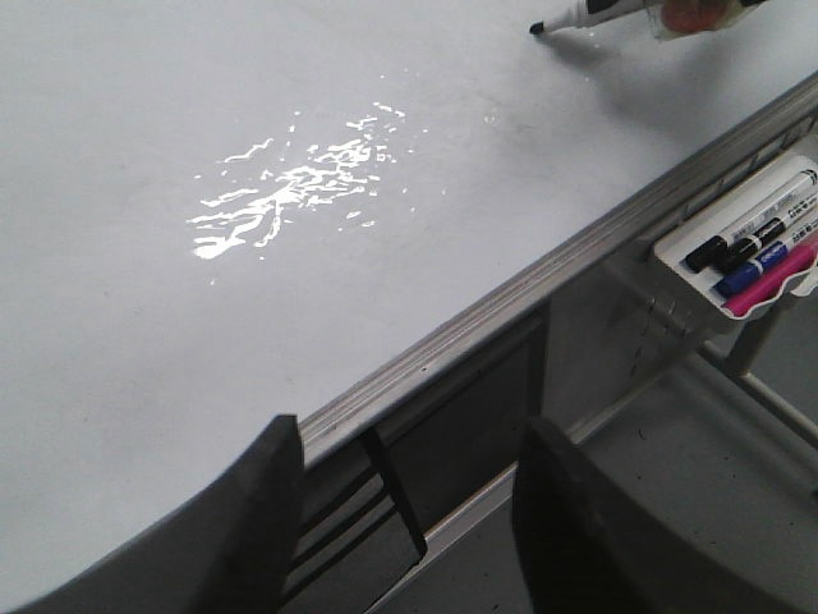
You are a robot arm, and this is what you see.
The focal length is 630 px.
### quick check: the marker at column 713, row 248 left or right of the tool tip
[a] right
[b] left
a

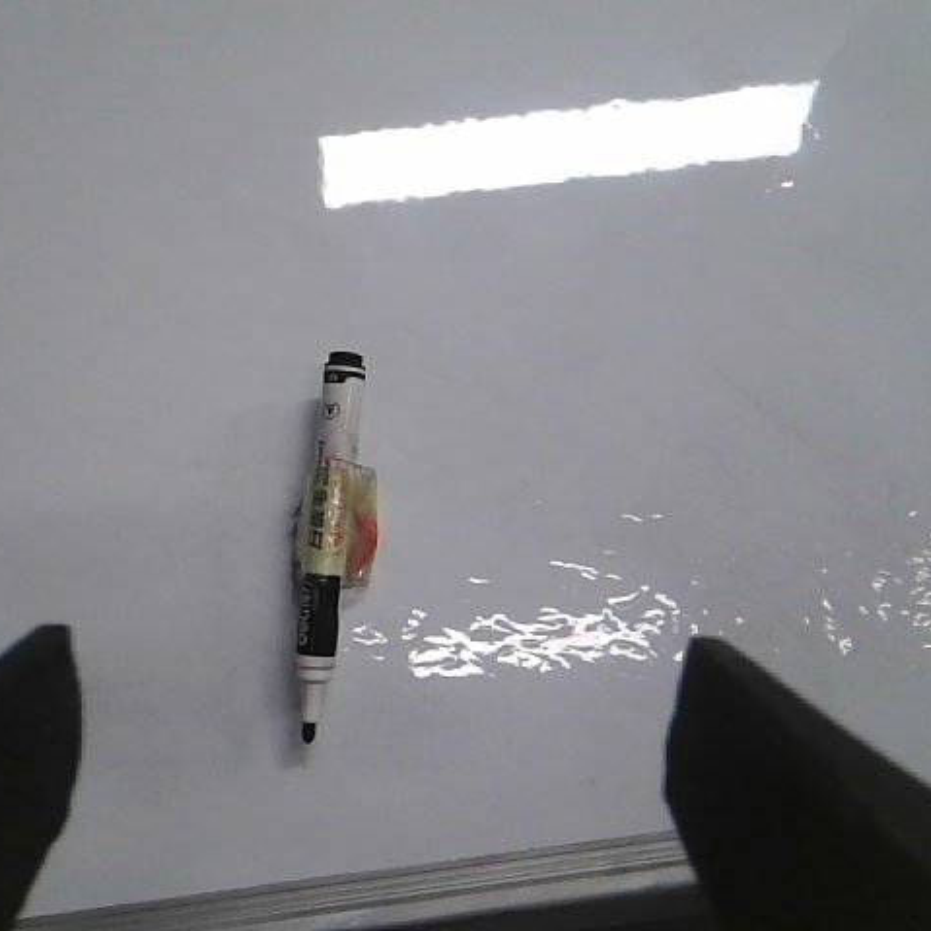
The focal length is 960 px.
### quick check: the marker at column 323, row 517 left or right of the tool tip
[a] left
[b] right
a

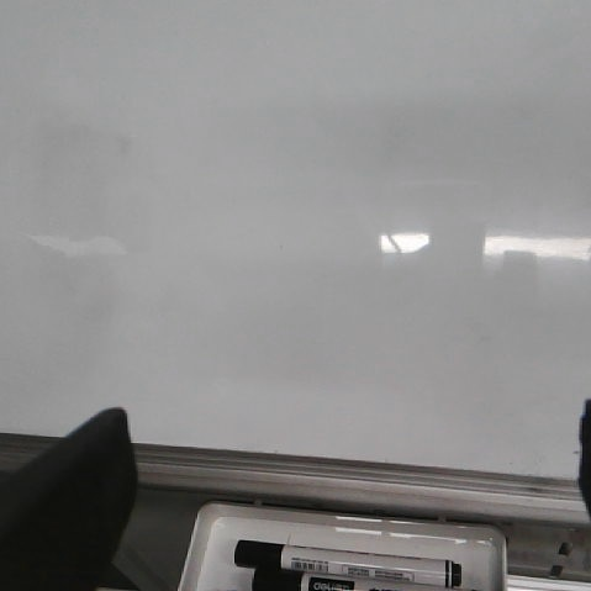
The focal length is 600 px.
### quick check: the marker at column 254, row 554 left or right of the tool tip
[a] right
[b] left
b

